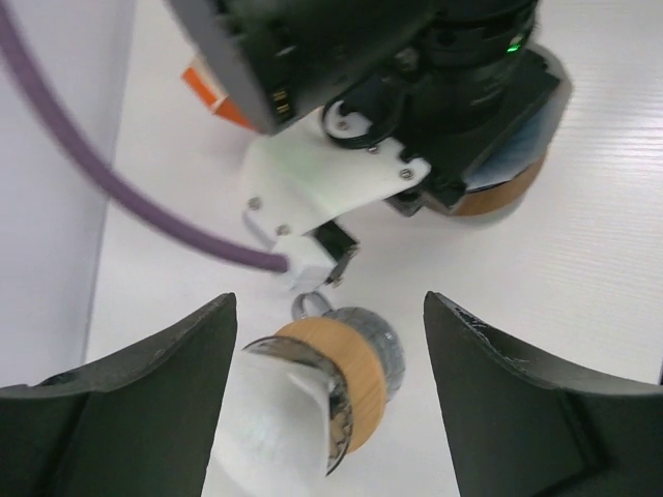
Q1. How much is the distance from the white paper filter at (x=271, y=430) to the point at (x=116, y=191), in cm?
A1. About 24.4 cm, straight-line.

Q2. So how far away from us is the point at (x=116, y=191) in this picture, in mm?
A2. Around 121 mm.

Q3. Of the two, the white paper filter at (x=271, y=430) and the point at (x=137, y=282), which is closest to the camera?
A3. The white paper filter at (x=271, y=430), it seems.

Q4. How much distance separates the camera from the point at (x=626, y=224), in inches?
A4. Maybe 13.7 in.

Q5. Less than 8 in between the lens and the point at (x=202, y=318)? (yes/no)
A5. yes

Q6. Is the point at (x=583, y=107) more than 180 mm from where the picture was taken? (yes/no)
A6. yes

